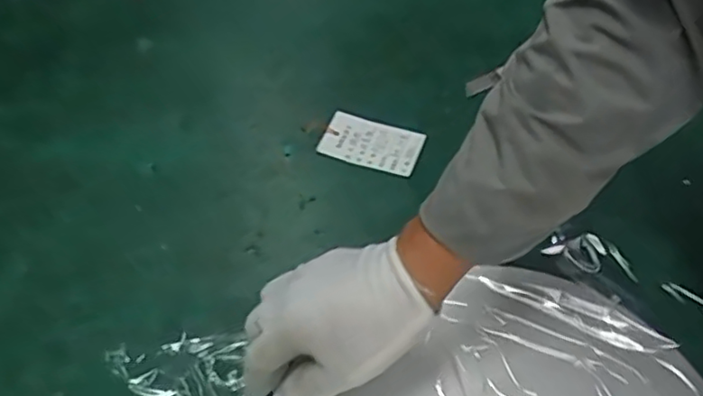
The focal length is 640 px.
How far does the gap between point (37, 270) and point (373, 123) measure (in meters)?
0.304

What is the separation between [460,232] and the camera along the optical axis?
0.371 m

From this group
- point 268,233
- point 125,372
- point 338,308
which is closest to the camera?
point 338,308

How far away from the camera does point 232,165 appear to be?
1.933 ft

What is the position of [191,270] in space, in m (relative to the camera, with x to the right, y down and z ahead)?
(-0.126, 0.057, 0.522)

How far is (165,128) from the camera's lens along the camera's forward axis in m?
0.607

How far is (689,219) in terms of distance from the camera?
0.548 metres

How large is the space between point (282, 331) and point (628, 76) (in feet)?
0.830

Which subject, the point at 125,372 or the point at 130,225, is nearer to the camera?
the point at 125,372

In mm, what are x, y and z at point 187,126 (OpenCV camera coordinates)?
(-151, -66, 609)

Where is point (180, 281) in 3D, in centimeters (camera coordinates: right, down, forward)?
(-13.3, 6.6, 51.4)

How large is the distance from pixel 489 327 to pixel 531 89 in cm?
19.3

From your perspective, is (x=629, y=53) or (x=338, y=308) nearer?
(x=629, y=53)

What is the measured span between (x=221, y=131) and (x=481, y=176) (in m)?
0.314

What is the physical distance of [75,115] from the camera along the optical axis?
2.004ft

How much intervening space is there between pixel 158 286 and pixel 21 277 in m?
0.100

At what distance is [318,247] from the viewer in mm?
534

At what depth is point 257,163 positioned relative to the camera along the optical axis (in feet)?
1.939

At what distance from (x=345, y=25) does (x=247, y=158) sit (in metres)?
0.205

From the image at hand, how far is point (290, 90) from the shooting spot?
63.1 cm

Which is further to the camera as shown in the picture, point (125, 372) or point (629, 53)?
point (125, 372)

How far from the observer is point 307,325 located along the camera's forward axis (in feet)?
1.268

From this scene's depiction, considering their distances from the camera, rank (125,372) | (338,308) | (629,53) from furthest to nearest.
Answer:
(125,372)
(338,308)
(629,53)
